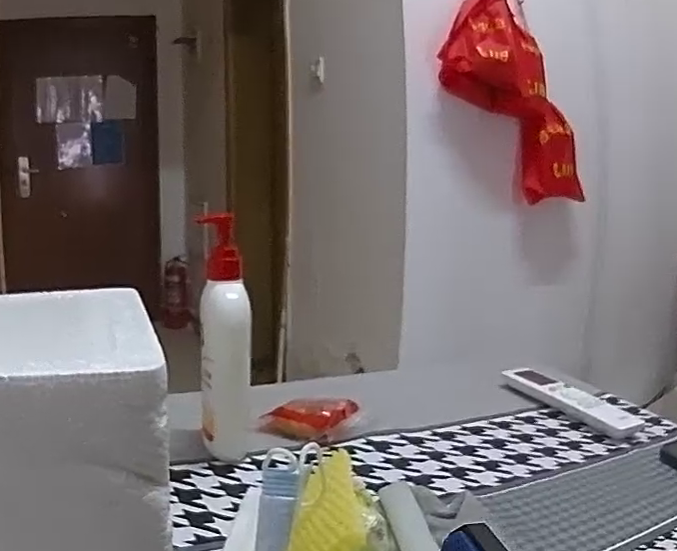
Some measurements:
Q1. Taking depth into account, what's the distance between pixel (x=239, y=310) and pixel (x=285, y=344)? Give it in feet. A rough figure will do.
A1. 6 feet

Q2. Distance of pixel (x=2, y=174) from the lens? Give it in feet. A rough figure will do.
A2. 11 feet

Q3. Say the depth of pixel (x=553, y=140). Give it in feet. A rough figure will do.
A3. 5 feet

